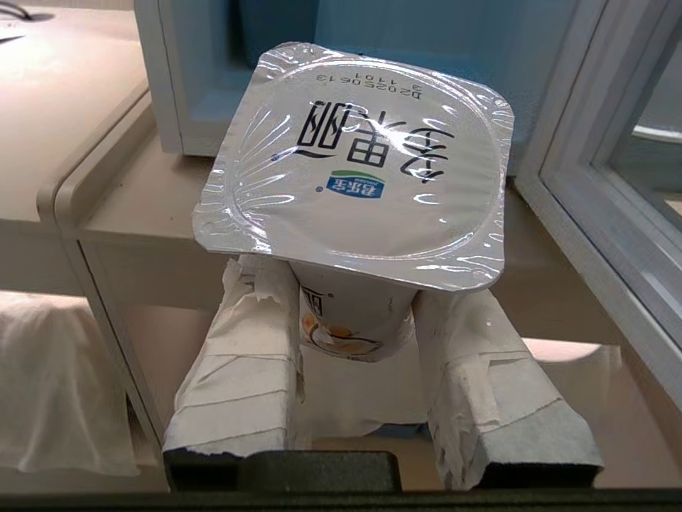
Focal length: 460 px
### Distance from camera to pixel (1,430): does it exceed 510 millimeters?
Yes.

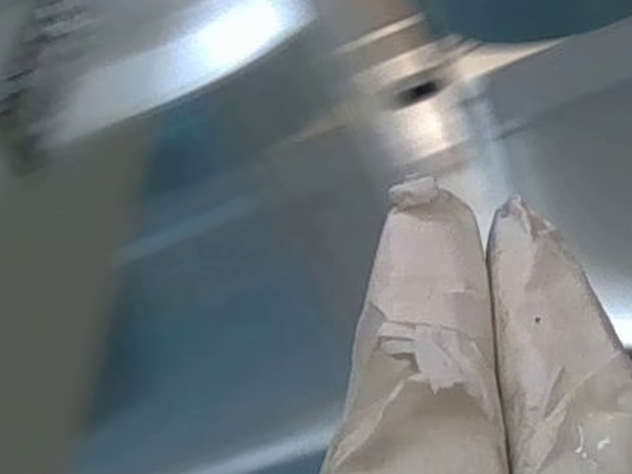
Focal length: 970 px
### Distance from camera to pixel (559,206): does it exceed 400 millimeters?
Yes.

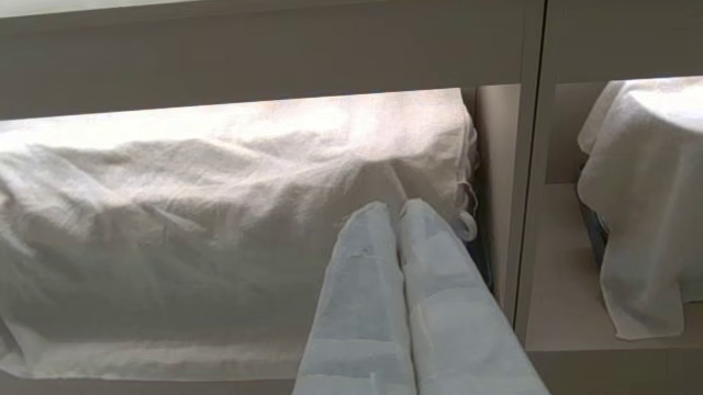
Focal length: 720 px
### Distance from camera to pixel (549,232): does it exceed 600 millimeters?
Yes.

